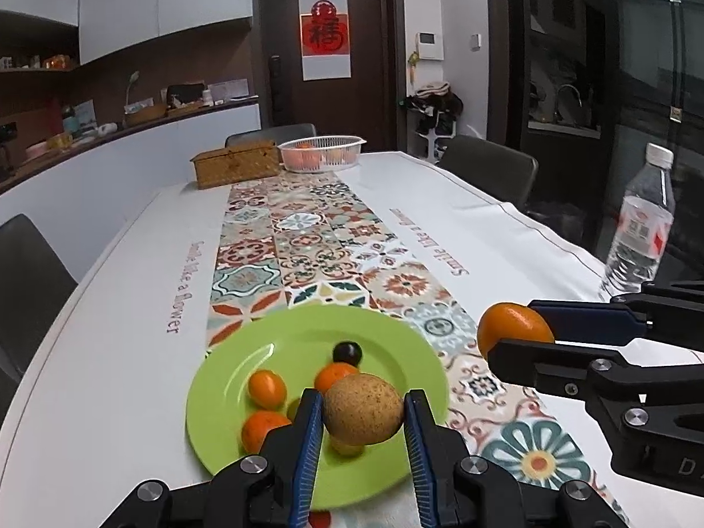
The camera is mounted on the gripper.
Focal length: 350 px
- the speckled tan round fruit @ [362, 407]_width: 26 millimeters
